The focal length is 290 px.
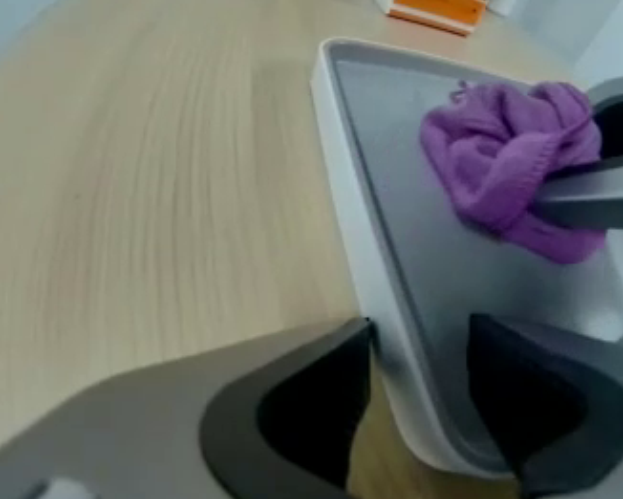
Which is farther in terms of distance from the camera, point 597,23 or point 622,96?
point 597,23

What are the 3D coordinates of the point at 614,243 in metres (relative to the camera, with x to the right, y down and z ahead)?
(0.223, 0.009, 0.141)

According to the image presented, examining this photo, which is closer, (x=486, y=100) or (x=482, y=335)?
(x=482, y=335)

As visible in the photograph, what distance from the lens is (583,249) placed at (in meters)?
0.112

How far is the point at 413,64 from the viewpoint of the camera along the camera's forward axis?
20.2cm

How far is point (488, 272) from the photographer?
0.125m

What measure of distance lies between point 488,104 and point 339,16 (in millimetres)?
277

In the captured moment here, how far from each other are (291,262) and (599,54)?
1336mm

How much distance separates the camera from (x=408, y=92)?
0.191 meters

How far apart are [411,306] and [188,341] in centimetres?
8.6

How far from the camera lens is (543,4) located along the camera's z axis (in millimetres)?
587

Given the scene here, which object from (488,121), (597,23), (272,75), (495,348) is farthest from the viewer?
(597,23)

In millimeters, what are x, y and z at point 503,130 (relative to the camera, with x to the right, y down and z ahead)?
(86, -53, 104)

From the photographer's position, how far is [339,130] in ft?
0.449

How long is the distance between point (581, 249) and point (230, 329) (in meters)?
0.176

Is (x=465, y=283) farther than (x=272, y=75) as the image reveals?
No

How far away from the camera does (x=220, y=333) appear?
0.116 meters

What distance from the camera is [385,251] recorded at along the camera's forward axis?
10.5 centimetres

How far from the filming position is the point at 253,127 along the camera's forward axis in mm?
169

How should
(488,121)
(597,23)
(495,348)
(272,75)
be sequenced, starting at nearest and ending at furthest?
(495,348), (488,121), (272,75), (597,23)

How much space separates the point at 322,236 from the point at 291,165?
0.046m

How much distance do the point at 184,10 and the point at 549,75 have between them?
588 mm

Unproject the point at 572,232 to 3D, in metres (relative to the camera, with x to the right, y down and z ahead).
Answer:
(0.133, -0.002, 0.110)
